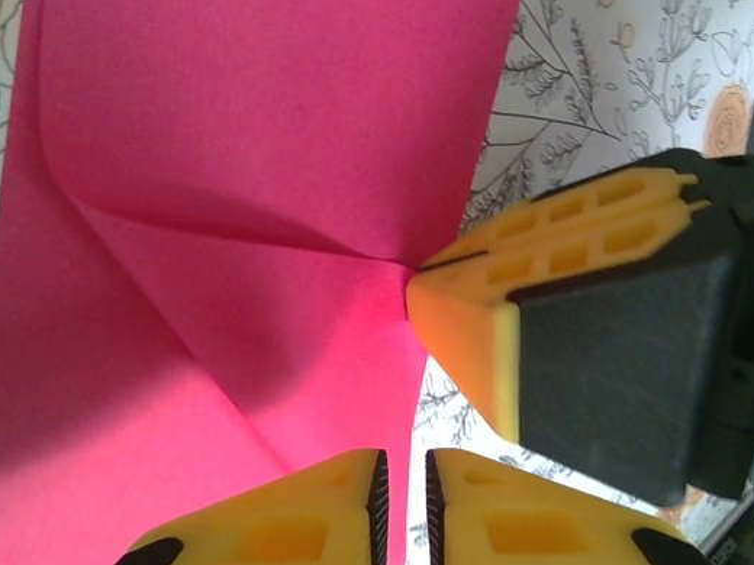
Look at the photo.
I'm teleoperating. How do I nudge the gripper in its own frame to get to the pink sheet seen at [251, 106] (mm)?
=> left by 29 mm; up by 53 mm; forward by 36 mm
